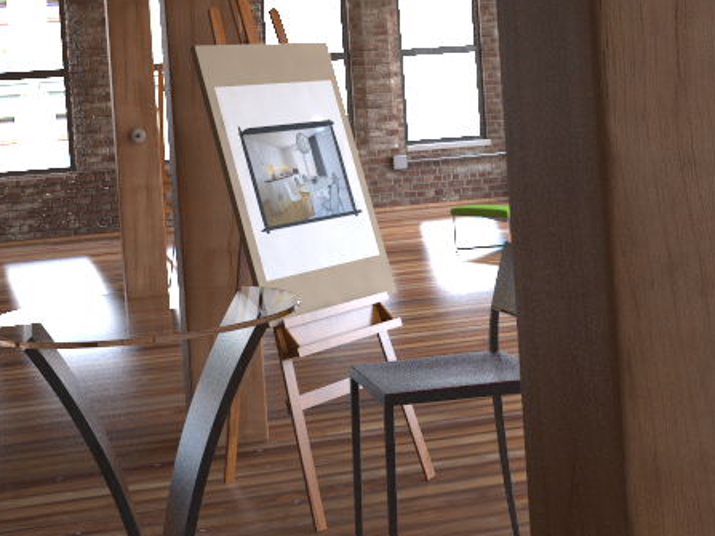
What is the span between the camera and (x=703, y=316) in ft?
4.47

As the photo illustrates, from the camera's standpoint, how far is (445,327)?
8.07m

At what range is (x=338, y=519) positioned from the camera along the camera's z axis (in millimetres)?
4737

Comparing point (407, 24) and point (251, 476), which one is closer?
point (251, 476)

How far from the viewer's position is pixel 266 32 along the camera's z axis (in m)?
15.0

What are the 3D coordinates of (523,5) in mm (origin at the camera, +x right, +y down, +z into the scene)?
(177, -279, 1487)

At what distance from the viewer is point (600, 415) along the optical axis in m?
1.40

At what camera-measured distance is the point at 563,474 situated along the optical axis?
1522 mm

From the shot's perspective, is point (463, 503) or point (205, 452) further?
point (463, 503)

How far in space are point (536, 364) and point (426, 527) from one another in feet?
10.1

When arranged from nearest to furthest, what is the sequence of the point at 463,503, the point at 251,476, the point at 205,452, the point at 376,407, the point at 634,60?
the point at 634,60 < the point at 205,452 < the point at 463,503 < the point at 251,476 < the point at 376,407

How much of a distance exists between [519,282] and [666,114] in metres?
0.33

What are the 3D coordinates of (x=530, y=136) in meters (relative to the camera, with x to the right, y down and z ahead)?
(0.19, -0.14, 1.51)

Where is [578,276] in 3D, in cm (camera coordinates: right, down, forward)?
(22, 1, 142)

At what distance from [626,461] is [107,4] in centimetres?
886

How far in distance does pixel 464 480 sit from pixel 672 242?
3.78 m

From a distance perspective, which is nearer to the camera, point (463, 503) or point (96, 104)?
point (463, 503)

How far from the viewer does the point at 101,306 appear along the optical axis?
344 centimetres

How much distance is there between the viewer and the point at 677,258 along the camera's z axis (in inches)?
53.2

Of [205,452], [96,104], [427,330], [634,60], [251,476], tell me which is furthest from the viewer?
[96,104]

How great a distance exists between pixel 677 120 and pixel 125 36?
8819 millimetres

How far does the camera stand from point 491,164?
1556 centimetres

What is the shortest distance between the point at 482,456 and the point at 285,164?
4.43 ft
